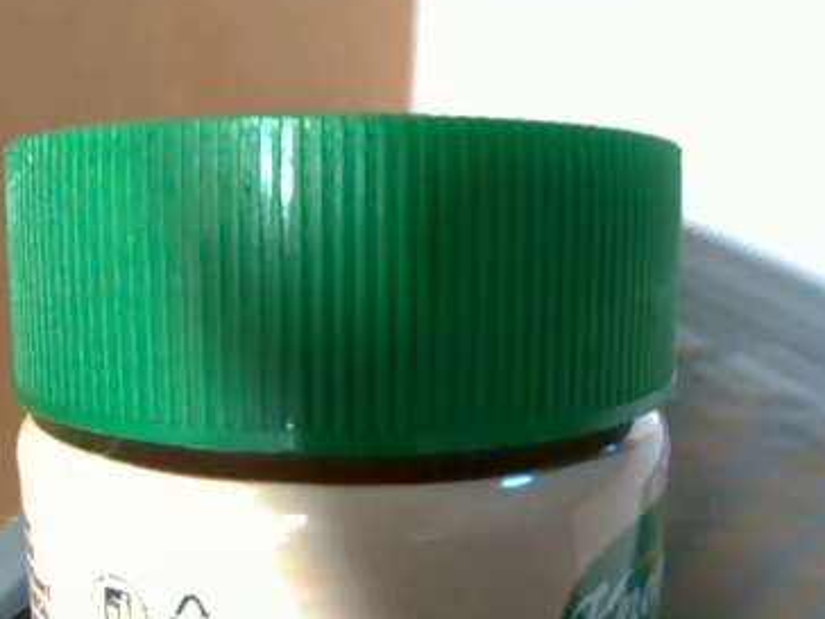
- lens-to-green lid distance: 5.7 cm
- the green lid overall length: 6.3 cm
